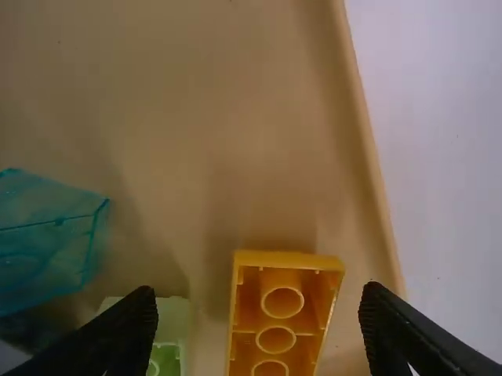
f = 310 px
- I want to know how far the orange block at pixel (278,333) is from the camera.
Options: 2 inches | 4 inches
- 4 inches
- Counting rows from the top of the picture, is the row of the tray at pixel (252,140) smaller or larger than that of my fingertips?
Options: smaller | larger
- smaller
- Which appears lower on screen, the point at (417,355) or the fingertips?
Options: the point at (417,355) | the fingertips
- the point at (417,355)
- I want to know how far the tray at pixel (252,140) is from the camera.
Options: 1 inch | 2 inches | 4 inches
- 4 inches
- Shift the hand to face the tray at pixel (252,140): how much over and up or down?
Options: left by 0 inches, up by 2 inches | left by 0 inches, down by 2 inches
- left by 0 inches, up by 2 inches
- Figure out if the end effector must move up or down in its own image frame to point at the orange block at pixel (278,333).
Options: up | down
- down
